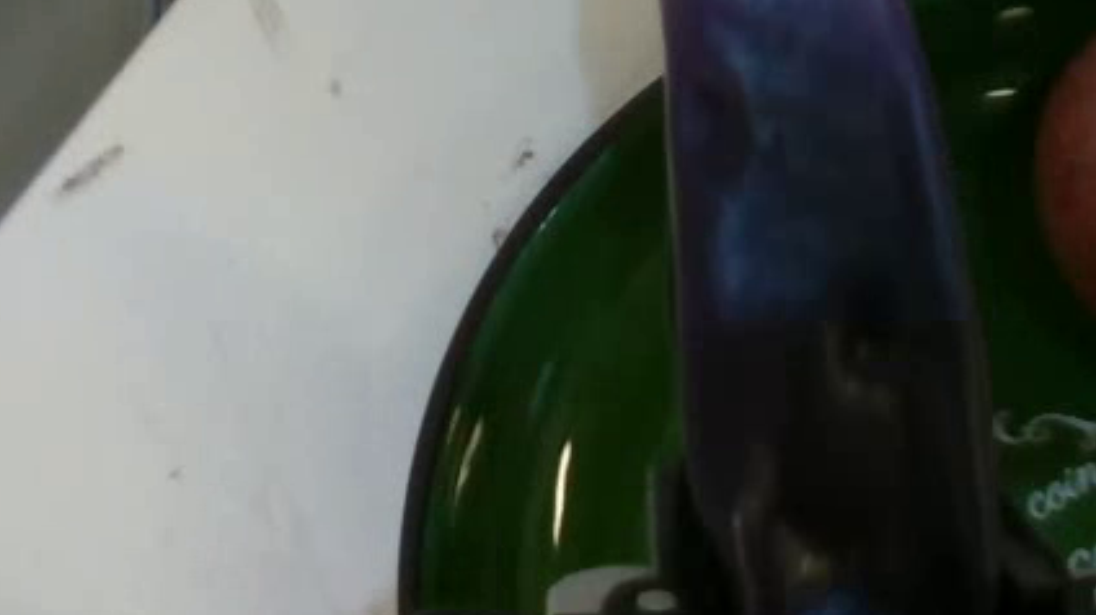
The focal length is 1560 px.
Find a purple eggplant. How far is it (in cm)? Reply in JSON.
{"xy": [833, 357], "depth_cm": 15.3}
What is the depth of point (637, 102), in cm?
29.2
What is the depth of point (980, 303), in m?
0.29
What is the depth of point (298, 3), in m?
0.35
